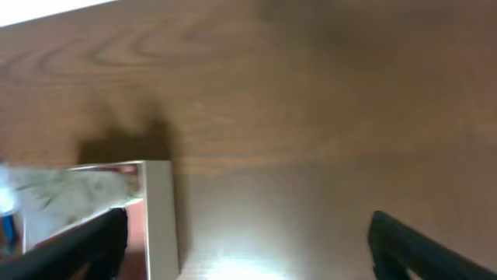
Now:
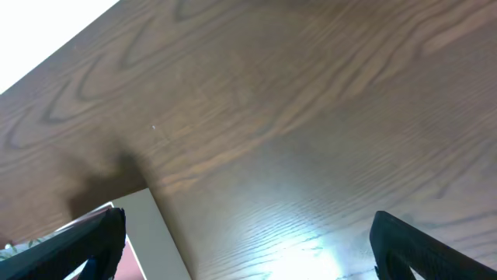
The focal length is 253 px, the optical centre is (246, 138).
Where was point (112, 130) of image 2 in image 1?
[154, 92]
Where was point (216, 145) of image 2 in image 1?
[252, 146]
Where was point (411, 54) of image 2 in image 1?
[458, 133]
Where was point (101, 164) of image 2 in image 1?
[130, 120]
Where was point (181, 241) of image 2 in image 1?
[182, 223]
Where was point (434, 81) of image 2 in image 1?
[471, 164]
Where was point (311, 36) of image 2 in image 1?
[377, 82]
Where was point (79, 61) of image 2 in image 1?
[148, 17]
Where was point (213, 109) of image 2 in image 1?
[262, 111]
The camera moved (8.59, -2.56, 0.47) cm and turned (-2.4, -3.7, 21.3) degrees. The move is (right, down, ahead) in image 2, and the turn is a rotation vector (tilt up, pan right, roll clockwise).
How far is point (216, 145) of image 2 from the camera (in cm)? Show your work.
In image 1: (252, 146)
Lens distortion: small
Without the rotation = (252, 146) rotated by (2.4, 3.7, -21.3) degrees = (269, 130)
Shift in x = 269 - 216 = 53 px
Pixels from centre = 269 - 246 = 23 px
Depth = (focal length * move right - pixels from centre * move ahead) / shift = (253 * 8.59 - 23 * 0.47) / 53 = (2173.27 - 10.81) / 53 = 2162.46 / 53 = 40.8 cm
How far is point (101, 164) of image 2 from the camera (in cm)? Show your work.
In image 1: (130, 120)
Lens distortion: small
Without the rotation = (130, 120) rotated by (2.4, 3.7, -21.3) degrees = (148, 150)
Shift in x = 148 - 101 = 47 px
Pixels from centre = 148 - 246 = -98 px
Depth = (focal length * move right - pixels from centre * move ahead) / shift = (253 * 8.59 - (-98) * 0.47) / 47 = (2173.27 - (-46.06)) / 47 = 2219.33 / 47 = 47.2 cm
